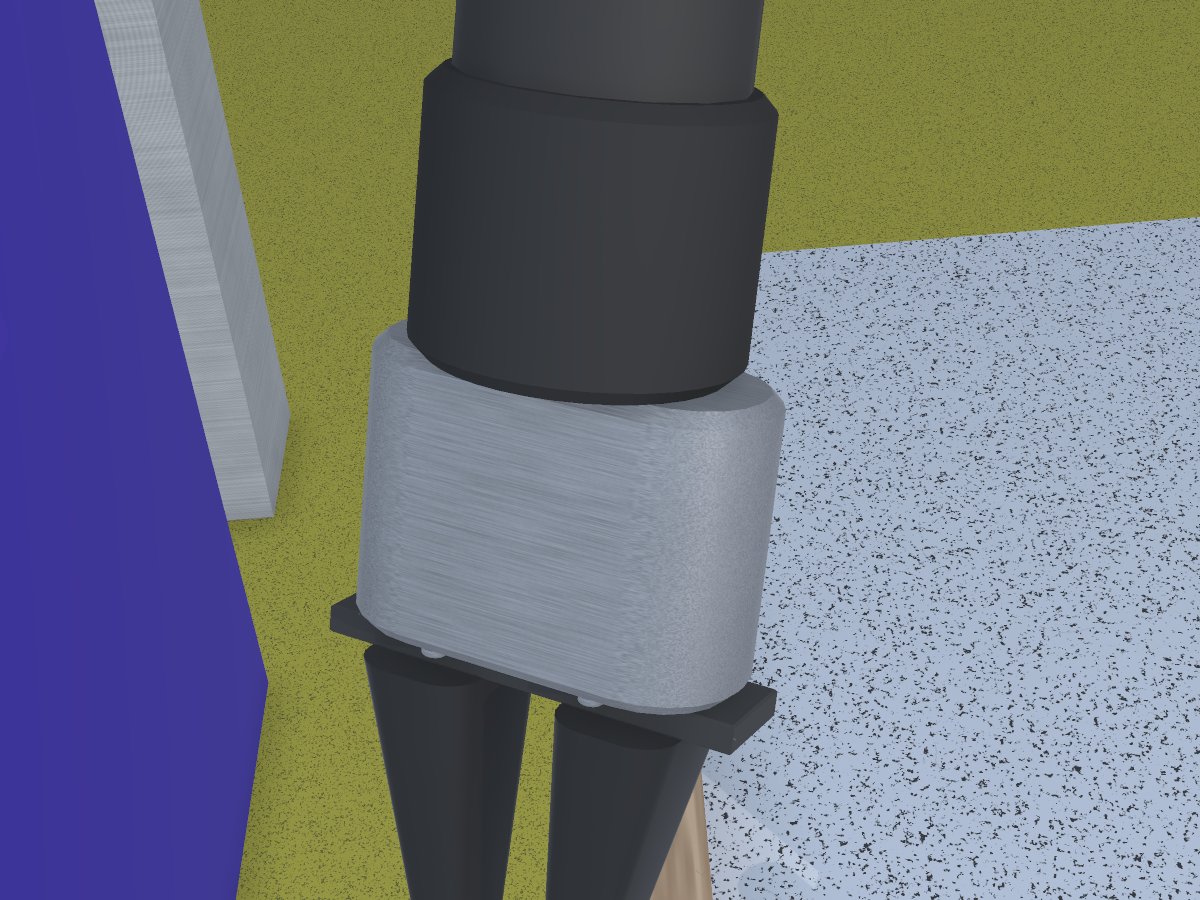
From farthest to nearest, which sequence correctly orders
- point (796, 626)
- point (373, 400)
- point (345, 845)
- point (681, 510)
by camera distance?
point (345, 845)
point (796, 626)
point (373, 400)
point (681, 510)

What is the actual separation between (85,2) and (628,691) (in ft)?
3.812

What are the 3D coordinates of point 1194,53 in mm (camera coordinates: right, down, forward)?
(796, -531, 2661)

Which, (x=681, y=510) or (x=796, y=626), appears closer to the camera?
(x=681, y=510)

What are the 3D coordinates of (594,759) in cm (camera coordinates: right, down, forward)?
(-0.1, 5.7, 36.5)

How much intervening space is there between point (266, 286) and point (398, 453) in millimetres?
2063

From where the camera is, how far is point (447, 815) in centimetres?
38.9

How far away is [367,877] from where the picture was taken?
1654 millimetres

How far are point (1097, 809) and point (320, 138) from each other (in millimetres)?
2164

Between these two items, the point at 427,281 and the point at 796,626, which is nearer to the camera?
the point at 427,281

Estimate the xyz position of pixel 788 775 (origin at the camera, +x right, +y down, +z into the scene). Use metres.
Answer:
(0.063, 0.109, 0.666)

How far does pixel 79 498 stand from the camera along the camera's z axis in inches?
50.82

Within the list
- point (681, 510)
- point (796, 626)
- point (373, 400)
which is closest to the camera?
point (681, 510)

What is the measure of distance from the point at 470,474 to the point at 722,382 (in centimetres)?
4.9

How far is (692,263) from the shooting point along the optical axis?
1.102ft

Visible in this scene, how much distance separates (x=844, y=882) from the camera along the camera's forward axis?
0.629 meters

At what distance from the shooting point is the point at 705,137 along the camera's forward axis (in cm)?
32.9

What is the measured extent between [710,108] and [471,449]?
0.076 metres

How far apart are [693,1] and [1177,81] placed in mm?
2431

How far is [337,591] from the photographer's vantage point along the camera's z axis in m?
1.941

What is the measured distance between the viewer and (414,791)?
39.0cm

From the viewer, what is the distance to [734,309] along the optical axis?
348mm
